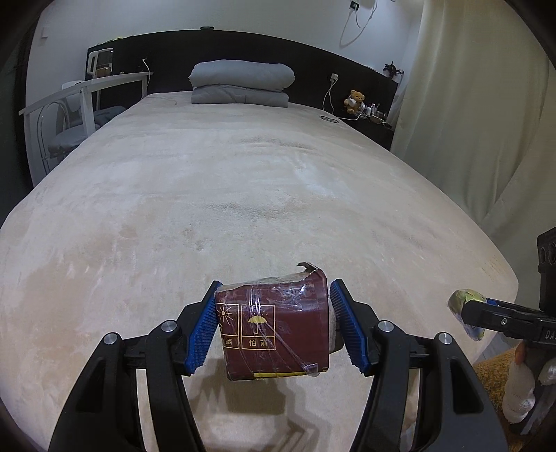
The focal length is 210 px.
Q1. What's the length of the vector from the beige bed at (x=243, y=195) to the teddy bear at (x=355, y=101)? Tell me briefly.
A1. That's roughly 1917 millimeters.

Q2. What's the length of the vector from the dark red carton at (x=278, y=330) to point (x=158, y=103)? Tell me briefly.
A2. Best guess: 1404 millimeters.

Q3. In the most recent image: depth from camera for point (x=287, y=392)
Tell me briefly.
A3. It's about 161 millimeters away.

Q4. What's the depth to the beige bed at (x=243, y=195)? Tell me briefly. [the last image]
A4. Depth: 347 millimeters.

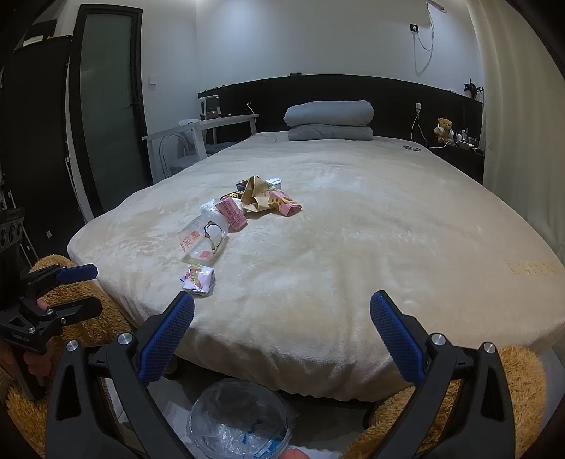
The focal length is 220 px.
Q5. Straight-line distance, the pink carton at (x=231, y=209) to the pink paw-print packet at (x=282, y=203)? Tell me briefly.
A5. The distance is about 99 millimeters.

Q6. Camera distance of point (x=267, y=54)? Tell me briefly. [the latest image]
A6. The depth is 1600 millimeters.

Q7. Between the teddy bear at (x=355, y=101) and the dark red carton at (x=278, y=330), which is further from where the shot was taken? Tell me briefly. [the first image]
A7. Probably the teddy bear.

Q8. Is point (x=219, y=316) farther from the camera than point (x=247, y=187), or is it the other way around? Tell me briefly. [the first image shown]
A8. That's point (x=247, y=187).

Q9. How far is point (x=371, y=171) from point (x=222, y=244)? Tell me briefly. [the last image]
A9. 558 millimeters or so.

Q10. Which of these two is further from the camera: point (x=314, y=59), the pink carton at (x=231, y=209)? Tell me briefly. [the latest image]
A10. I'd go with point (x=314, y=59).

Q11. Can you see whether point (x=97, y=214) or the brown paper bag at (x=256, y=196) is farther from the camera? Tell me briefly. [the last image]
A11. Farther: point (x=97, y=214)

